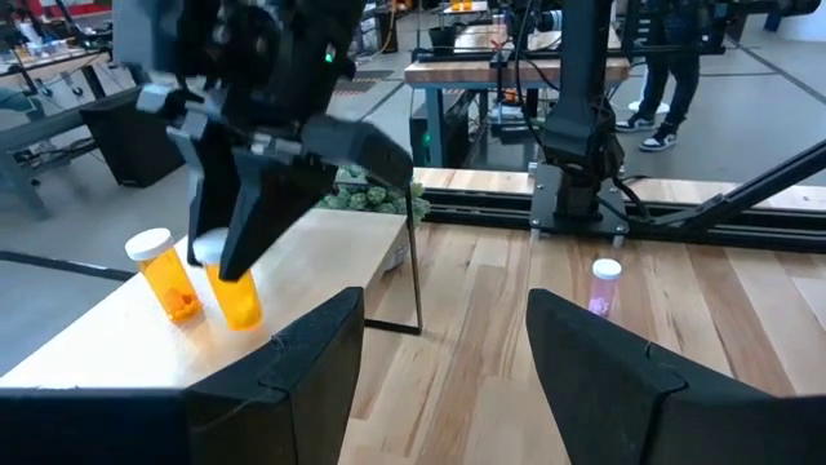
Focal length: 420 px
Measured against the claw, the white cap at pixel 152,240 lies left.
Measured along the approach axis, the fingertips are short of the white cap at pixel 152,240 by 15.2 centimetres.
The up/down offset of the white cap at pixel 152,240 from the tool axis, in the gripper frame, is 3.8 centimetres down.
